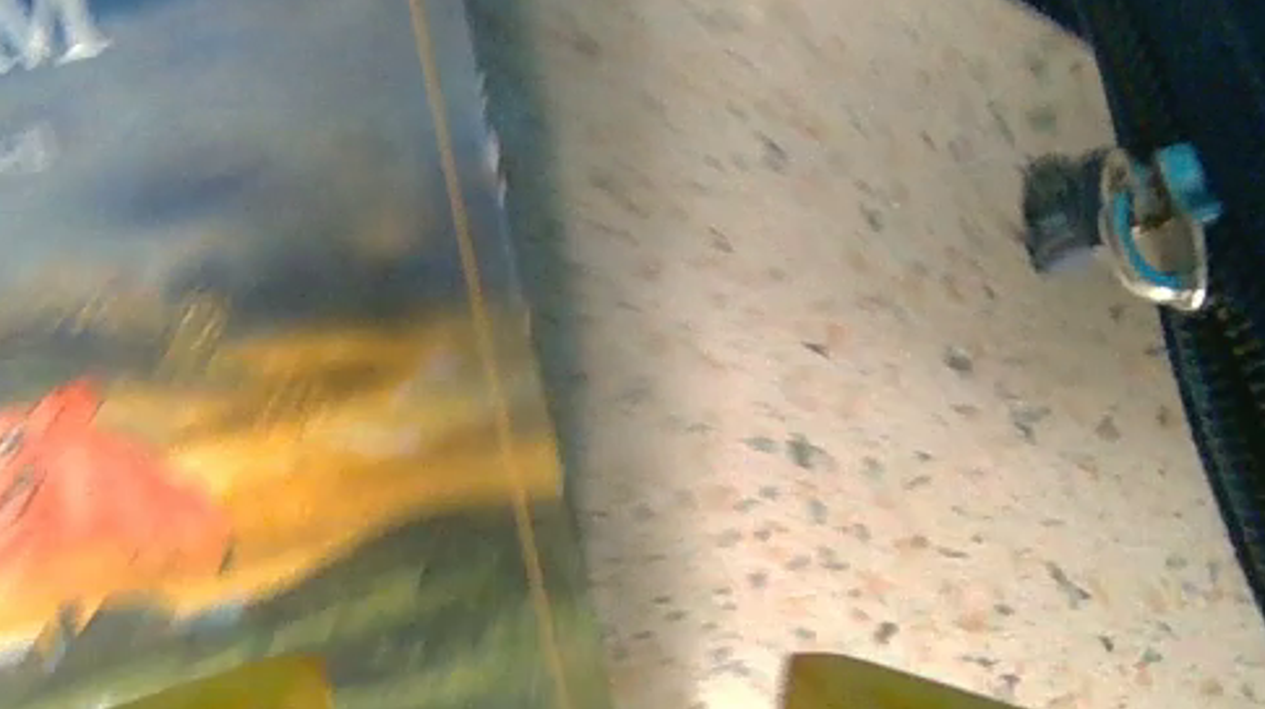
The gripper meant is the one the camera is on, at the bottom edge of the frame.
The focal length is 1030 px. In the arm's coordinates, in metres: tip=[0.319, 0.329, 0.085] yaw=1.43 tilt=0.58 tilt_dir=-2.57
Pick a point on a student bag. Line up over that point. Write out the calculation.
Student bag: at (1237, 6)
Spot straight below the gripper: (738, 534)
Gap right in the image ≈ 0.055 m
Gap up in the image ≈ 0.060 m
Image right, in the arm's axes = (cos(yaw), sin(yaw)) = (cos(1.43), sin(1.43)) = (0.140, 0.990)
Image up, in the arm's axes = (-sin(yaw), cos(yaw)) = (-0.990, 0.140)
Move = gap right × image right + gap up × image up = 0.055 × (0.140, 0.990) + 0.060 × (-0.990, 0.140) = (-0.052, 0.063) m
Target = tip + move = (0.319, 0.329) + (-0.052, 0.063) = (0.267, 0.392) m
Distance to move = √((-0.052)² + 0.063²) = 0.082 m
Already lined up (within 0.02 m)? 0.082 ≥ 0.02, so no
